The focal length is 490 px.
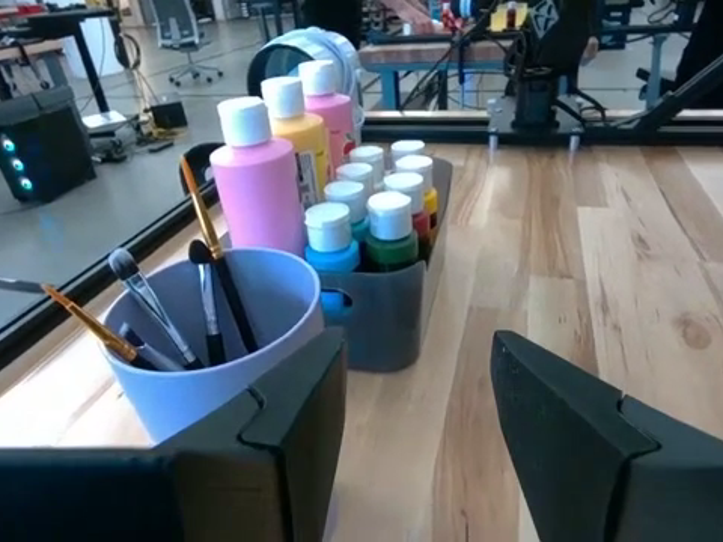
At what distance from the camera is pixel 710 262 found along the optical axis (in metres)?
0.391

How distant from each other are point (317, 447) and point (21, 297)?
8.844 ft

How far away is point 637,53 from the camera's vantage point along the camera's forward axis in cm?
251.6

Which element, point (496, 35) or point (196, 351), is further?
point (496, 35)

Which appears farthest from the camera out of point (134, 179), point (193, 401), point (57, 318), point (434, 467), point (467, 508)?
point (134, 179)

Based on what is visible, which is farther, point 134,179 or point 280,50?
point 134,179

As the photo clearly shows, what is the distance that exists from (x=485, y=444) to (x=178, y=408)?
0.177 metres

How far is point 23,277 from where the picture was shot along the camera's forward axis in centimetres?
243.4

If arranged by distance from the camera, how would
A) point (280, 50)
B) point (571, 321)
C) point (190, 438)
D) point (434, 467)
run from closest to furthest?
point (190, 438) → point (434, 467) → point (571, 321) → point (280, 50)

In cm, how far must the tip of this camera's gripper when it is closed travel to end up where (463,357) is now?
22.5

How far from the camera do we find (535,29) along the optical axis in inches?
23.60

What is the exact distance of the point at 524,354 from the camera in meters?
0.088

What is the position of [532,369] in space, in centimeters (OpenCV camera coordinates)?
(2.9, 1.7, 8.1)

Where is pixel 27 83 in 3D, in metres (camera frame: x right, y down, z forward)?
(-2.443, -1.375, 3.640)

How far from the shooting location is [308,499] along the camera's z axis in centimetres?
7.0

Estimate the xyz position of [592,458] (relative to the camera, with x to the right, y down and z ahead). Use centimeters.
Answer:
(3.1, 2.5, 6.4)

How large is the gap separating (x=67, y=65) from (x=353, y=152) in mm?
4748

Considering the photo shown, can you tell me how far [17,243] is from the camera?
9.238 ft

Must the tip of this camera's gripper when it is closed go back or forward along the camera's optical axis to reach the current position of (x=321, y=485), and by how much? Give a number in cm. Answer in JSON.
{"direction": "back", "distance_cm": 3.1}

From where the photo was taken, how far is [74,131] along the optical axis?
3.545 metres

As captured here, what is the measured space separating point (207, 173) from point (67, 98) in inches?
142.39

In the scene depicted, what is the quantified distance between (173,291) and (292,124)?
17.1cm

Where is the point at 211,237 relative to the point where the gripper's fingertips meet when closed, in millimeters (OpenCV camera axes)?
(-75, -34, 93)

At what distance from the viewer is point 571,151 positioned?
64.9 cm

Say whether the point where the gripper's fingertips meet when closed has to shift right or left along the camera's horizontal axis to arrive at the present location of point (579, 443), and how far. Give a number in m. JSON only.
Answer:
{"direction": "right", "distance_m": 0.017}

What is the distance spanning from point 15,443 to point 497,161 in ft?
1.876

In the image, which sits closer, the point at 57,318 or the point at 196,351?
the point at 196,351
